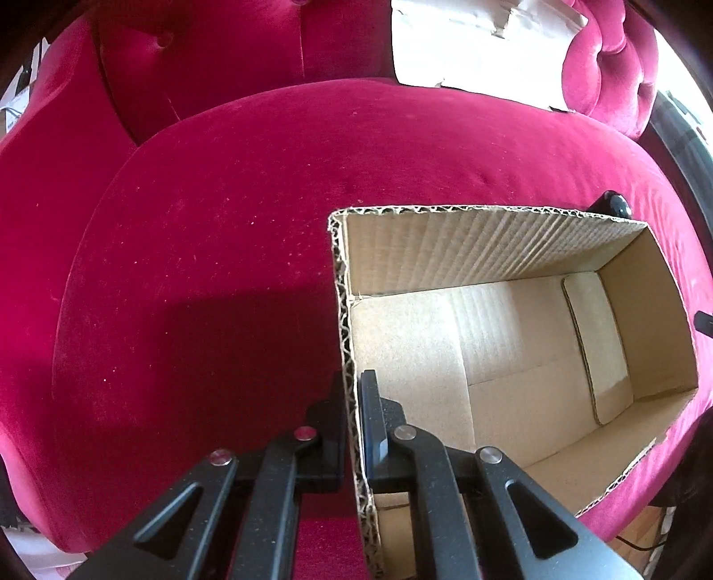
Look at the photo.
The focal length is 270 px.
[INFO] the spot at pixel <366, 387> depth (from camera): 10 cm
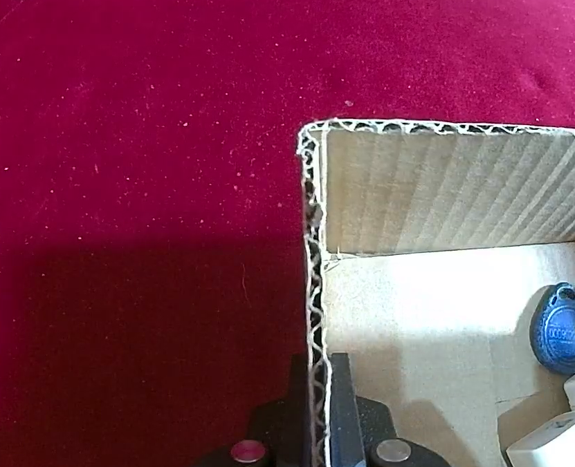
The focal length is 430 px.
[INFO] the spot at pixel <99, 131> depth (from camera): 19 cm
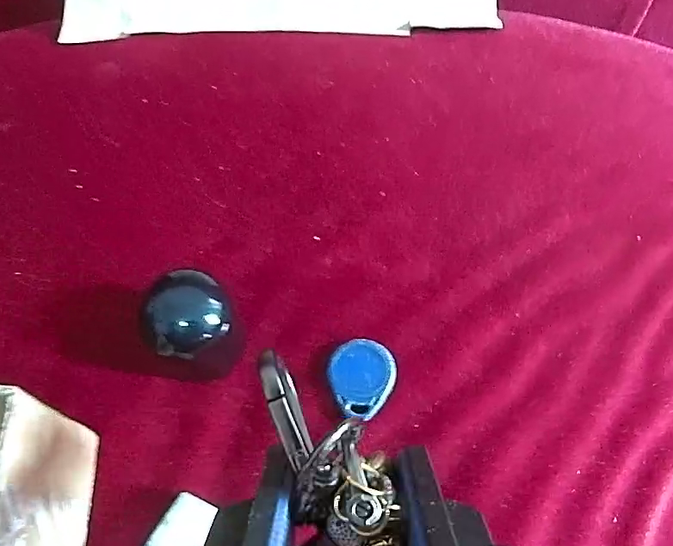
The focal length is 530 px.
[INFO] the spot at pixel <459, 542> depth (from camera): 8 cm
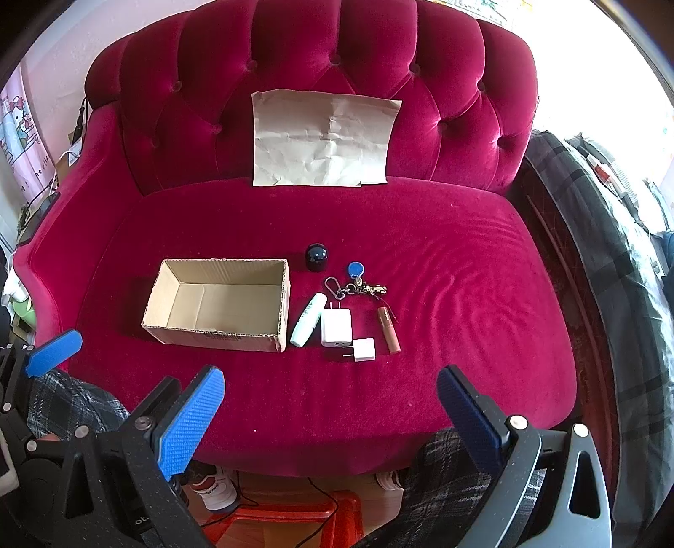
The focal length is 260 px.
[INFO] the spot at pixel <311, 396> depth (from camera): 33 cm
